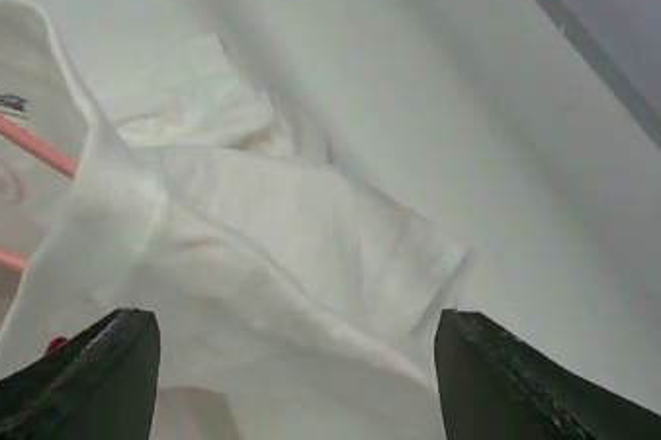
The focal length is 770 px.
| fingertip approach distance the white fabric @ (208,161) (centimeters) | 27.9 |
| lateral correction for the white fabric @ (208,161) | left |
